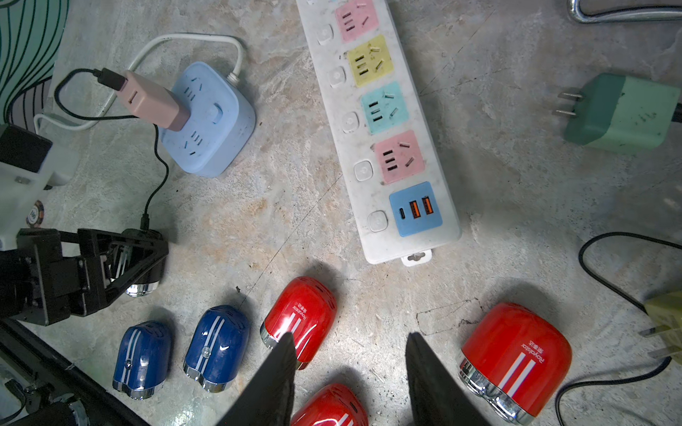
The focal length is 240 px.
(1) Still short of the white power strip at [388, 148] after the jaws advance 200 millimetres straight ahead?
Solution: No.
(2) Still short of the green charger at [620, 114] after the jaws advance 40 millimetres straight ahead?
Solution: Yes.
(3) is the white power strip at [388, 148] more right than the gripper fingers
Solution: Yes.
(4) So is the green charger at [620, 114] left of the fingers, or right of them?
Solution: The side of the gripper that the green charger at [620, 114] is on is the right.
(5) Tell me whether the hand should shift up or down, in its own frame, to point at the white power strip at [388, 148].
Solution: To aim directly at the white power strip at [388, 148], the end effector must shift, in its own frame, up.
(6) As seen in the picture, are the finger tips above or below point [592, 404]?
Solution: In the picture, the finger tips are above point [592, 404].
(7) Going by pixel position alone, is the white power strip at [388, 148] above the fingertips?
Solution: Yes.
